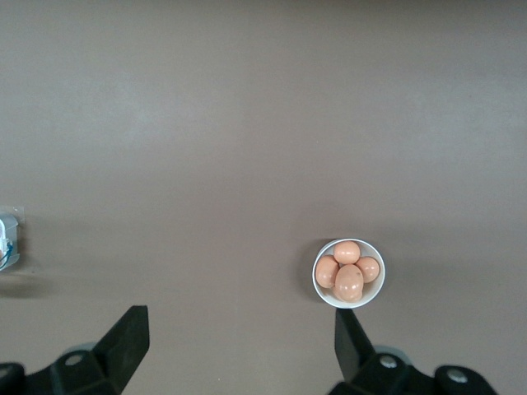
**Question:** When adding a border on one side to centre the bowl at <372, 288>, which side is left without a border, left or right?
**Answer:** left

**Question:** If the gripper shifted slightly right, as seen from its camera, would its distance to the orange-brown egg at <326, 269> become smaller or larger?
**Answer:** smaller

